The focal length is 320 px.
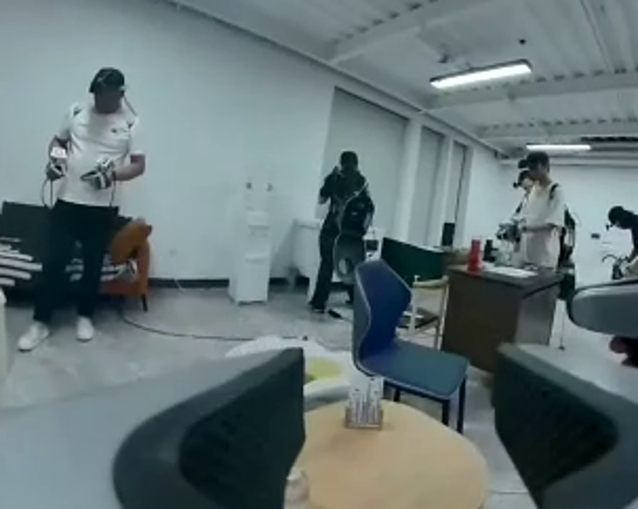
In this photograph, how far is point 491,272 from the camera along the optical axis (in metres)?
1.781

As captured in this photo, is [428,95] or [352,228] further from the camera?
[428,95]

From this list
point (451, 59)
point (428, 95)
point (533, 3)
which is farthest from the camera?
point (428, 95)

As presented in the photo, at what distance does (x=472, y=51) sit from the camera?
9.032 ft

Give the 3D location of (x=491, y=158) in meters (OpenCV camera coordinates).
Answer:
(3.071, -1.695, 4.951)

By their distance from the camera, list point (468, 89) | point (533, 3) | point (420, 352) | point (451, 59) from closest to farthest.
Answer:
point (420, 352)
point (533, 3)
point (451, 59)
point (468, 89)

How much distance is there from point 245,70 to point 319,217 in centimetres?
197.4

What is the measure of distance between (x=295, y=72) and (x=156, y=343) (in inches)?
123.91

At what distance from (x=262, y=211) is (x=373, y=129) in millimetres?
2301

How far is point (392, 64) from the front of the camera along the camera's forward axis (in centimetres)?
355.9

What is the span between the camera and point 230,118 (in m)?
3.256

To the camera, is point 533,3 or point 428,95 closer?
point 533,3

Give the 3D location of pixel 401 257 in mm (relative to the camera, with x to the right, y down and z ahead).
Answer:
(1097, 59, 4235)

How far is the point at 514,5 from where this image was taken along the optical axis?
5.889ft

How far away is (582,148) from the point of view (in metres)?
4.035

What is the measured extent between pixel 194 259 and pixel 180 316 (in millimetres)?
880

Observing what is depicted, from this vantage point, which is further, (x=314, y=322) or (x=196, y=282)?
(x=196, y=282)

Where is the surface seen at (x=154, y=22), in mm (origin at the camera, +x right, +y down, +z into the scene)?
(-1732, -2126, 2568)

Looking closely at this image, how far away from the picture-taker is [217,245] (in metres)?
3.512

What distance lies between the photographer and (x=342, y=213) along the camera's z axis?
9.146 ft

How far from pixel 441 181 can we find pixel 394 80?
1.914 m

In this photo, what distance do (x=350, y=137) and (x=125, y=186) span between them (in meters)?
2.784

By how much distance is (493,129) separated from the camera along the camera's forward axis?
4.773 m
